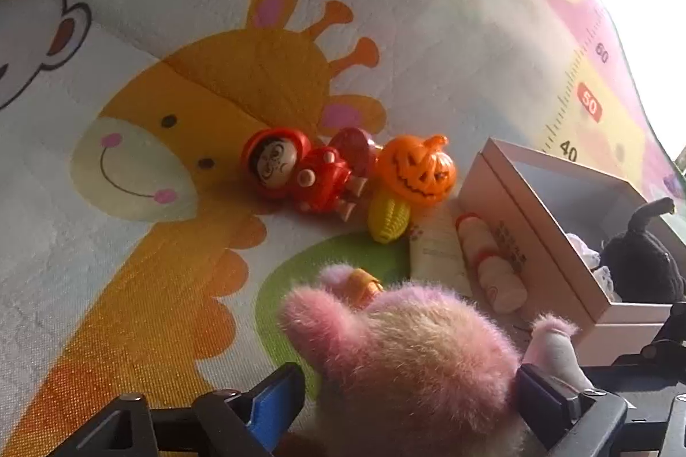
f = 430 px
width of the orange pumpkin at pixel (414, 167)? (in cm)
5.7
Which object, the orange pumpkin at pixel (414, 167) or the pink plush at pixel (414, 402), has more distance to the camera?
orange pumpkin
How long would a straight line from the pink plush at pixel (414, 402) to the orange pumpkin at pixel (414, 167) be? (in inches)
8.1
